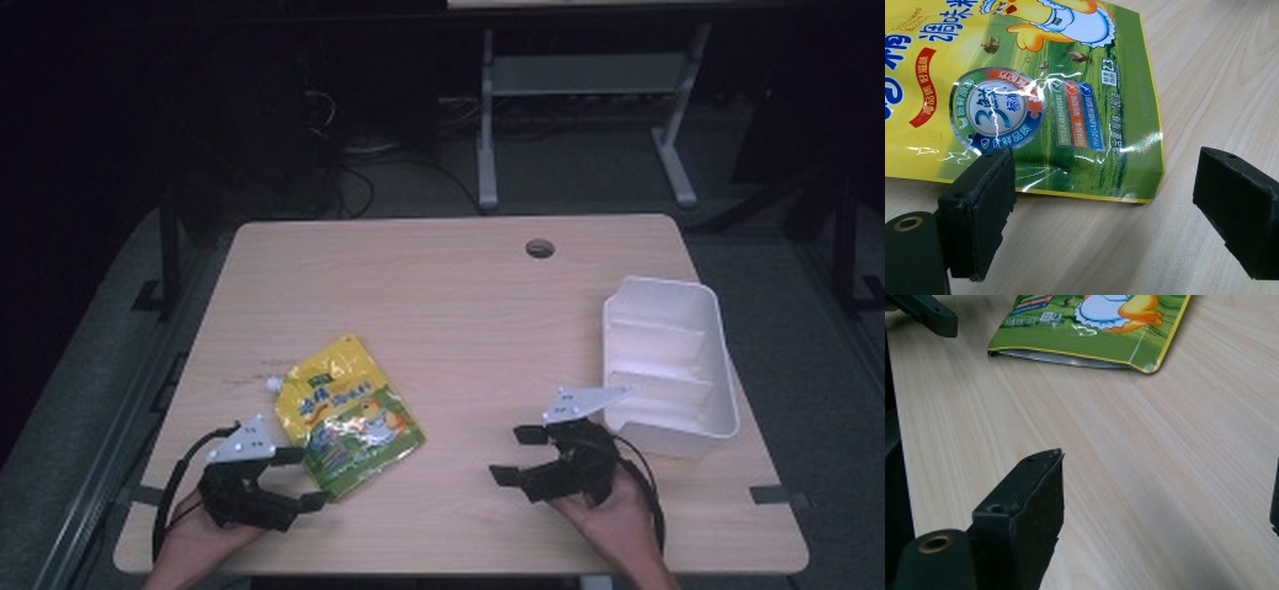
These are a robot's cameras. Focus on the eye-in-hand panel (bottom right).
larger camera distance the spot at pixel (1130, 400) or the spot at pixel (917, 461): spot at pixel (917, 461)
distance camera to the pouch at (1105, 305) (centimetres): 23.0
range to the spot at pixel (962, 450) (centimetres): 22.9
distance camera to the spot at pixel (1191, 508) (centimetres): 14.9
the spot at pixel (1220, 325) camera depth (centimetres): 21.0
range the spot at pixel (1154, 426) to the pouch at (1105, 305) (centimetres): 9.8
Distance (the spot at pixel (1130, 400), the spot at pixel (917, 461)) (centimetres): 14.3
